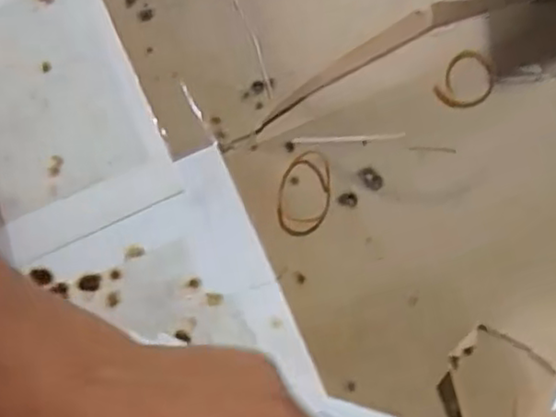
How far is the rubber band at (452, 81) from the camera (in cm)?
40.4
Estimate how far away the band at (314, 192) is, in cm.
38.7
